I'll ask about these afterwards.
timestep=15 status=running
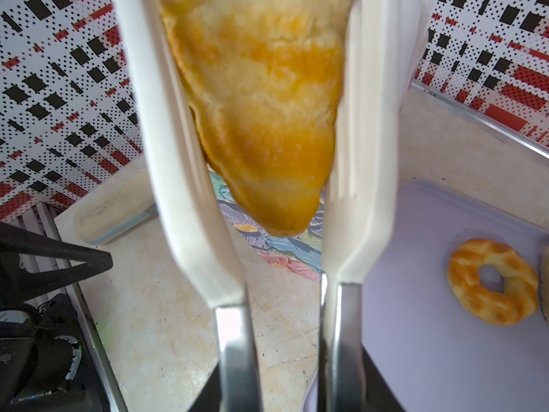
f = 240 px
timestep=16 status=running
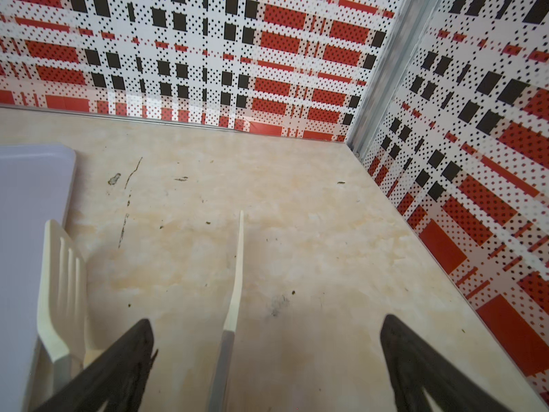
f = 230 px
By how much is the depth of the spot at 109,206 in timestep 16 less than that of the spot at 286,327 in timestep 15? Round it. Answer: 0.12 m
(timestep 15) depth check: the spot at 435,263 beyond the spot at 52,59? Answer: No
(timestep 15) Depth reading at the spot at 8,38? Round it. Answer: Around 0.38 m
